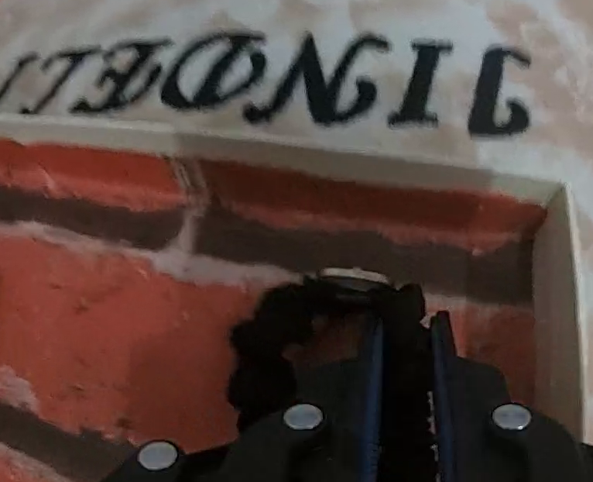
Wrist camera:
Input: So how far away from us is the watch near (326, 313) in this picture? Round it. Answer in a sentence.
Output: It's 5 inches away.
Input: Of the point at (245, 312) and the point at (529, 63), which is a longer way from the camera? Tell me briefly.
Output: the point at (529, 63)
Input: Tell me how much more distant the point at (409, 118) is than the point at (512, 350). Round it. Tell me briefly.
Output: About 2 inches.
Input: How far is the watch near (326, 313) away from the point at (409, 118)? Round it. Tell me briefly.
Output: Estimated: 3 inches.
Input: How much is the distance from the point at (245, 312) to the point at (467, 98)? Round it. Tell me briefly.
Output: About 5 inches apart.
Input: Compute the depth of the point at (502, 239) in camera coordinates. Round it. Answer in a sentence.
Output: I'd say 6 inches.
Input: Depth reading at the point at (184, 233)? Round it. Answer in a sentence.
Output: I'd estimate 6 inches.
